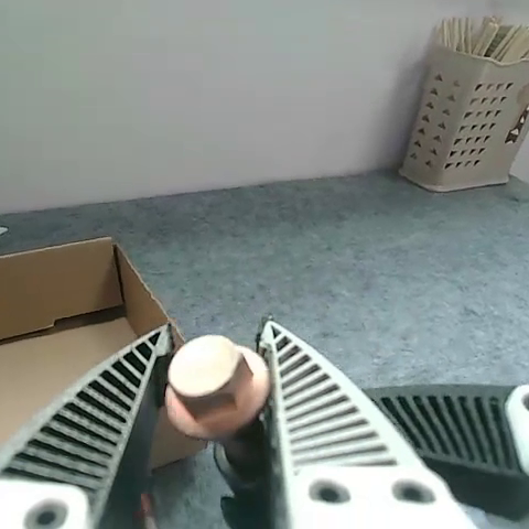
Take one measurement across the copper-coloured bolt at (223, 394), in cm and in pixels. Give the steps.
Real span ≈ 2.2 cm
Endpoints: (168, 367), (258, 411)
Span in the image = √((258 − 168)² + (411 − 367)²) = 100 px
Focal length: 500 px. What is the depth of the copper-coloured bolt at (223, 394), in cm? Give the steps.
Distance from the camera = focal length × real span / span in the image = 500 × 2.2 / 100 = 11.0 cm
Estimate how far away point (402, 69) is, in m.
0.56
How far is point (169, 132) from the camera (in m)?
0.49
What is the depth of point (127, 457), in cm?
9.1
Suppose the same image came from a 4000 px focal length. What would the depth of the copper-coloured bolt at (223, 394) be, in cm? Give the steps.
Distance from the camera = focal length × real span / span in the image = 4000 × 2.2 / 100 = 88.0 cm
